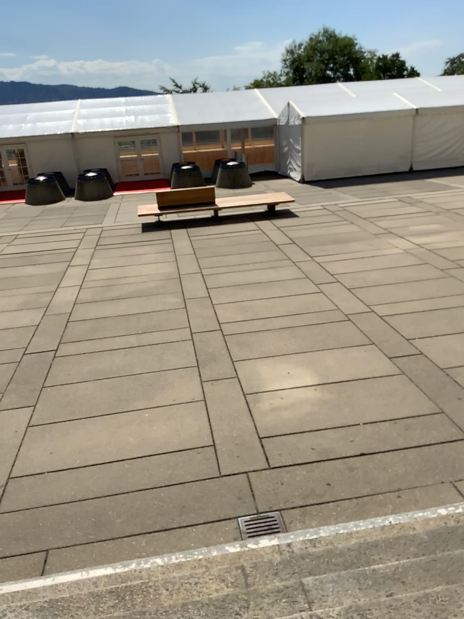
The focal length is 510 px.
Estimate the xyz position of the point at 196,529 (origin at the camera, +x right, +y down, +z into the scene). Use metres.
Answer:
(-0.24, 1.56, 3.52)

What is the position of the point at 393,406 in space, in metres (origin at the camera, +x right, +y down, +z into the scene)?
(1.48, 0.94, 4.62)

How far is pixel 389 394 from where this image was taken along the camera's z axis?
480 cm

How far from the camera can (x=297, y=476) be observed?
12.8 feet

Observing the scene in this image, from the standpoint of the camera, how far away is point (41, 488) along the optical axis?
395 centimetres

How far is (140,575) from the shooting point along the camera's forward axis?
2.91 metres

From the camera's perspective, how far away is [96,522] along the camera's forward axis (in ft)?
11.9

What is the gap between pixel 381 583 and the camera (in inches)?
96.3

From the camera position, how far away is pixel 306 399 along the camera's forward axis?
4.90 meters

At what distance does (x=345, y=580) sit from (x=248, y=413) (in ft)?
7.48

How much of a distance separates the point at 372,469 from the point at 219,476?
117 centimetres

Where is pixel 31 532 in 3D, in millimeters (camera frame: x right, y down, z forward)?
(-1386, 1591, 3541)

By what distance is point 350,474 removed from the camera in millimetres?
3896

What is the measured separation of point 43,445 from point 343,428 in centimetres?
264

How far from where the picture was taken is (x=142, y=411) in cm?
494

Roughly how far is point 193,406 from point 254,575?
2325 mm
